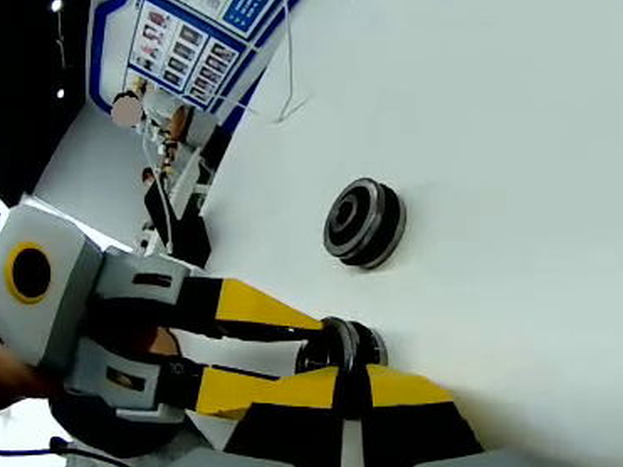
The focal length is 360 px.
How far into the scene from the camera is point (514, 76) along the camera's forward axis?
0.131 meters

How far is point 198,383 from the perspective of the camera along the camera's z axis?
5.23 inches

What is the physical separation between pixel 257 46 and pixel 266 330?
9.862ft

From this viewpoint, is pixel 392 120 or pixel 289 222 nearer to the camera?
pixel 392 120

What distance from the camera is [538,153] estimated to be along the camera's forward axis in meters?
0.109

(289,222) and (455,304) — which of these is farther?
(289,222)

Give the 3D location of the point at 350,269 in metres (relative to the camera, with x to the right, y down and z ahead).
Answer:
(0.020, 0.019, 0.186)

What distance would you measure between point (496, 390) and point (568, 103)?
10.6cm

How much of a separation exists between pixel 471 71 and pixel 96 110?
5237 millimetres

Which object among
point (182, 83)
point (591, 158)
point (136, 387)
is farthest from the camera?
point (182, 83)

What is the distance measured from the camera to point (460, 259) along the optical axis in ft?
0.410

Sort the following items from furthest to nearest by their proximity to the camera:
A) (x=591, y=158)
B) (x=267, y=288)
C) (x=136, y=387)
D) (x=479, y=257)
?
(x=267, y=288), (x=136, y=387), (x=479, y=257), (x=591, y=158)

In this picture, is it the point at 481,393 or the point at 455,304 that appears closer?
the point at 481,393

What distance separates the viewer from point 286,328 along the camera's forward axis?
5.68 inches

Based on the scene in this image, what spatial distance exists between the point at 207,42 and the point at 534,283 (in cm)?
327.2

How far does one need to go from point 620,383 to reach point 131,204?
484.7cm

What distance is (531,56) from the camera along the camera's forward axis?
125 millimetres

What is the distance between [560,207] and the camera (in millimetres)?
95

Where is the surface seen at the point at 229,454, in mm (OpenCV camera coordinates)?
(-18, 45, 60)

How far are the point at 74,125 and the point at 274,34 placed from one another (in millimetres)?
3313

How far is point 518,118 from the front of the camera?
123 millimetres

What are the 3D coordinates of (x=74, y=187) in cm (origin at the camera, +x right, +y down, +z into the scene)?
(-315.4, -51.7, 392.7)

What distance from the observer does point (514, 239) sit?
10.7 centimetres
